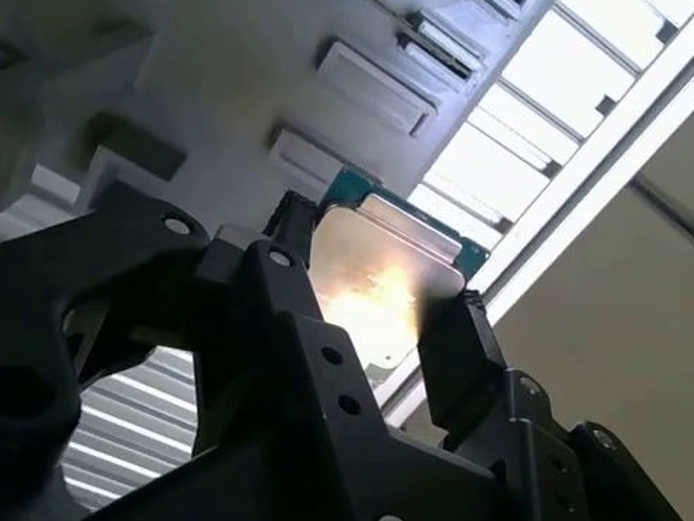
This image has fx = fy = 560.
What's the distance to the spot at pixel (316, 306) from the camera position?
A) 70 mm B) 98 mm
B
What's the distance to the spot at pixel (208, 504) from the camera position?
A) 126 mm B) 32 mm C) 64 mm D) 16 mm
C
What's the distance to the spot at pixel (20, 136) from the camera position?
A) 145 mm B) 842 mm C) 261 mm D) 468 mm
A
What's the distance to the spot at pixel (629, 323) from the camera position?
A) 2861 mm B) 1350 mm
B
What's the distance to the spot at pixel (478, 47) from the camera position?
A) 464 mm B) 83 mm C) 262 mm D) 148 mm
C
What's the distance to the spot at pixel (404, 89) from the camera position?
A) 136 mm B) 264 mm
B
